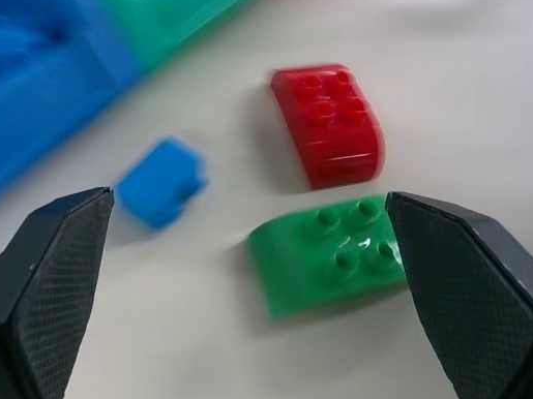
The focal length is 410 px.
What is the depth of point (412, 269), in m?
0.09
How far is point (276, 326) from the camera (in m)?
0.14
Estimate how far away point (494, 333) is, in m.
0.07
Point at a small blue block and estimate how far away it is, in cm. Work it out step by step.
Pixel: (156, 189)
Edges: (133, 214), (195, 153)
Size in the image = sqrt((195 - 133)^2 + (214 - 153)^2) = 87 px
True size ≈ 3.4 cm
Depth = focal length * true size / size in the image = 410 * 3.4 / 87 = 16.0 cm
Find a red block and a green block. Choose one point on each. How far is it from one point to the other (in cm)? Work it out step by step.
Red block: at (329, 117), depth ≈ 17.0 cm
Green block: at (329, 253), depth ≈ 13.7 cm
Difference across the image ≈ 5.2 cm
Depth difference = 17.0 - 13.7 = 3.3 cm
Straight-line distance = sqrt(difference across the image^2 + depth difference^2) = sqrt(5.2^2 + 3.3^2) = 6.2 cm
